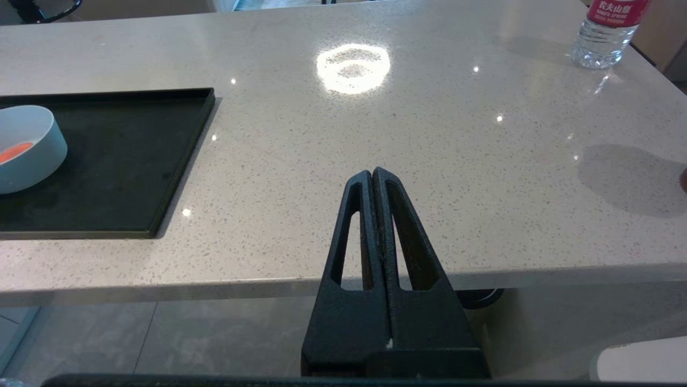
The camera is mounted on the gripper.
the point at column 297, row 93 depth from viewpoint: 48.3 cm
nearer item, the point at column 101, row 286 vs the point at column 159, row 116: The point at column 101, row 286
the point at column 585, row 317 z-depth: 58.7 cm
range the point at column 101, row 286 to the point at column 585, row 317: 71.4 cm
the point at column 237, row 216 distance to camera: 34.9 cm
